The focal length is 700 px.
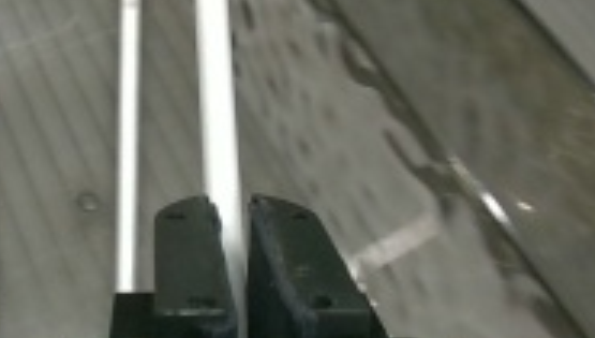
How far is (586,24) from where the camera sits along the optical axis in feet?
1.114

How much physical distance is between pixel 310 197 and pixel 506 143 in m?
0.066

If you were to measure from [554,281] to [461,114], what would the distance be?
0.205ft

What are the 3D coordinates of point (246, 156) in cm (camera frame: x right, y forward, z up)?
(-2.0, 25.9, 0.5)

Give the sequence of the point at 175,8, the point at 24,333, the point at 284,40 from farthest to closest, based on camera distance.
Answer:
the point at 175,8 → the point at 284,40 → the point at 24,333

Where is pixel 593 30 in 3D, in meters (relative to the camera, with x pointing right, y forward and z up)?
(0.127, 0.338, 0.060)

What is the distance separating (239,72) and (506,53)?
0.095 metres

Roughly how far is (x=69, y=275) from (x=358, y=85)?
0.355 feet

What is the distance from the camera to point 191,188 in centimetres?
24.6

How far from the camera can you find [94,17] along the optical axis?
0.278 m

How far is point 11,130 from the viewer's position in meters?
0.241

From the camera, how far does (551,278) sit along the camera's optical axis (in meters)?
0.241

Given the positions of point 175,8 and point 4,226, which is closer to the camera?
point 4,226

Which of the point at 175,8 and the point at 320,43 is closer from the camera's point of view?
the point at 320,43

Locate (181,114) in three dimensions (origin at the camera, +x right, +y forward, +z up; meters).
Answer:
(-0.044, 0.262, 0.021)

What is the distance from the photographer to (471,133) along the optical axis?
25.2 centimetres

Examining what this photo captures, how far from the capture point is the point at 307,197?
0.835 feet

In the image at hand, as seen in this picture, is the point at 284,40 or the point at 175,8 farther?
the point at 175,8

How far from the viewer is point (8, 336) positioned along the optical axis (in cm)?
20.2

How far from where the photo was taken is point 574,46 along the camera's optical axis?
0.329 m

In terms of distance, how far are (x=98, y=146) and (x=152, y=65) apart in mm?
43

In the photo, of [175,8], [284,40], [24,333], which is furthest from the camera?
[175,8]
